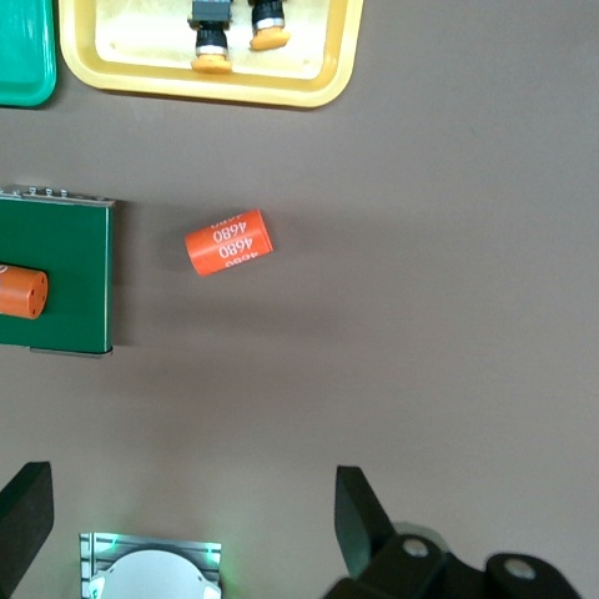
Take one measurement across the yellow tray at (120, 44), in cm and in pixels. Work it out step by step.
Real size ~ 26.3 cm
Opposite edges: (63, 53), (355, 53)
Size in the image = 355 - 63 = 292 px
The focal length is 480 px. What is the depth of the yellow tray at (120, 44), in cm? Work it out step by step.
Distance = focal length * real size / size in the image = 480 * 26.3 / 292 = 43.2 cm
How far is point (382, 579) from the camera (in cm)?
9.3
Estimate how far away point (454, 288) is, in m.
0.530
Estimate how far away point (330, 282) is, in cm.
53.2
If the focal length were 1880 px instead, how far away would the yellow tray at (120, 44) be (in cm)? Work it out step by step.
Distance = focal length * real size / size in the image = 1880 * 26.3 / 292 = 169.3 cm
